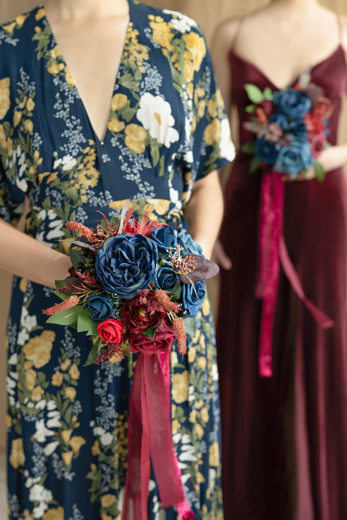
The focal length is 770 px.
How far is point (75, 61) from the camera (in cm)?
140.7
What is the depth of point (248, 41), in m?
1.85
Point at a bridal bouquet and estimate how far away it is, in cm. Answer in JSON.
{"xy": [132, 285], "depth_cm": 116.9}
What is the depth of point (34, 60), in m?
1.39
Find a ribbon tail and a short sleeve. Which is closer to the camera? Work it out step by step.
Ribbon tail: pixel (299, 288), depth ≈ 182.6 cm
Short sleeve: pixel (209, 122), depth ≈ 150.7 cm
Comparison: 150.7 < 182.6
Answer: short sleeve
